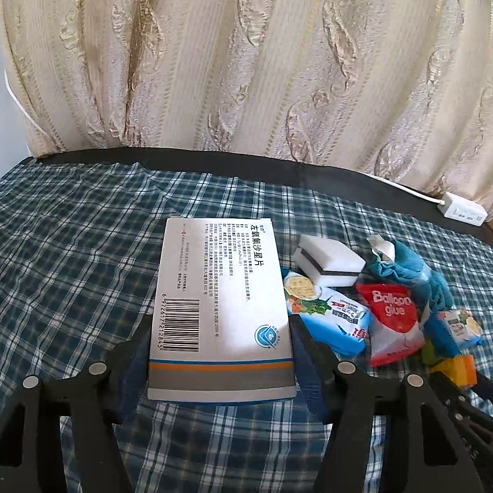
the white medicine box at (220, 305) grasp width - 6 centimeters
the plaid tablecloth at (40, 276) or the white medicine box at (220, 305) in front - the white medicine box
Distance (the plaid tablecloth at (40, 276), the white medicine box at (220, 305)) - 21 centimeters
